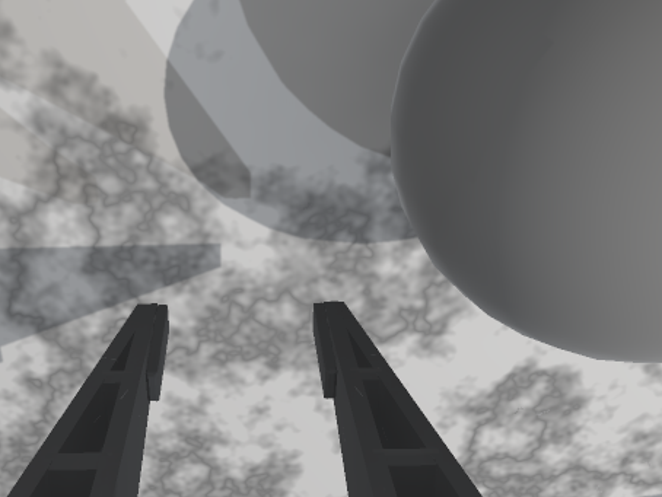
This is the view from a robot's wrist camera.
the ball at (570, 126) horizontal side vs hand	right
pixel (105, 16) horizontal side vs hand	left
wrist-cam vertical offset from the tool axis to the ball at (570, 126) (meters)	0.05 up
